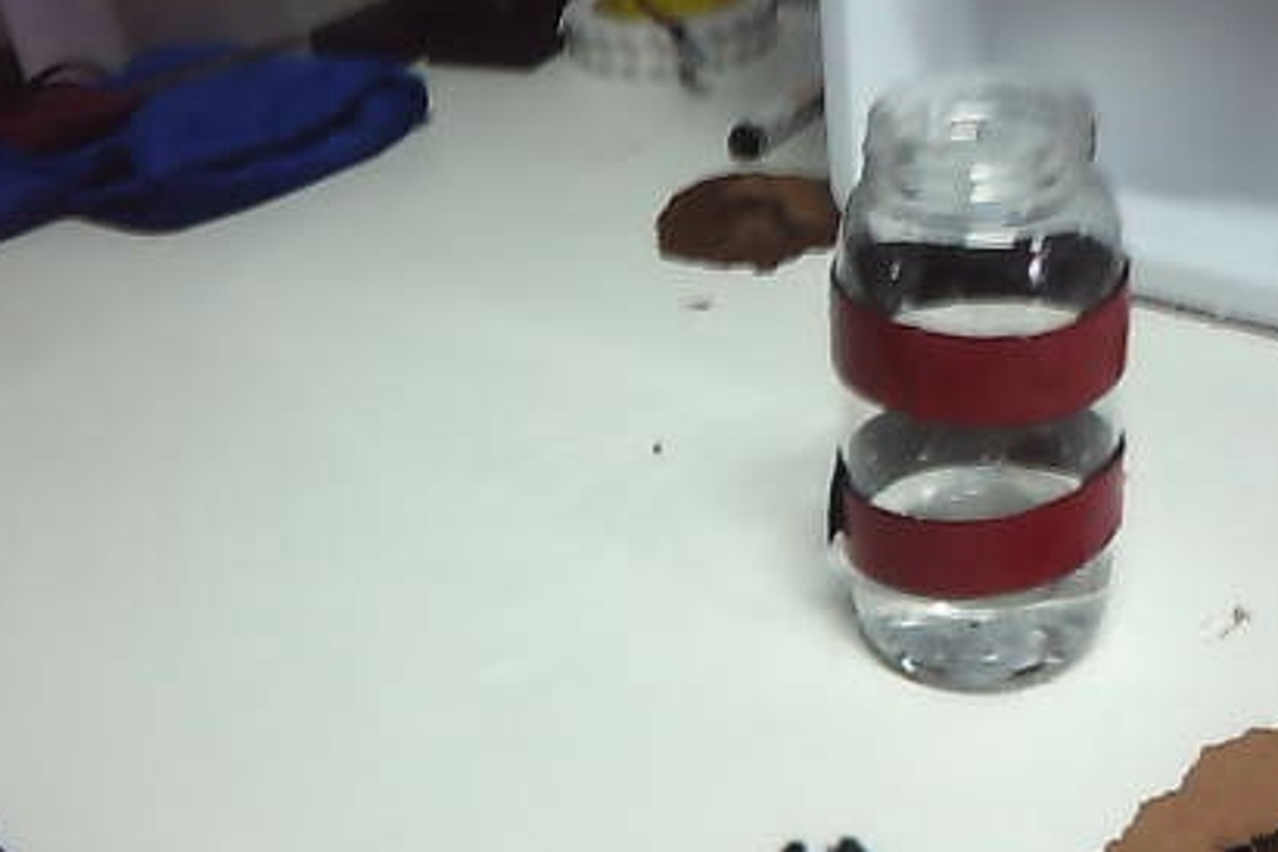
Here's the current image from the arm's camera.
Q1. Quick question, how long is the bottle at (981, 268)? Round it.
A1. around 14 cm

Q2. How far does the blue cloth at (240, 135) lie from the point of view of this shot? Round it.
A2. around 65 cm

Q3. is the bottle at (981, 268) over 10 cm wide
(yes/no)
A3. no

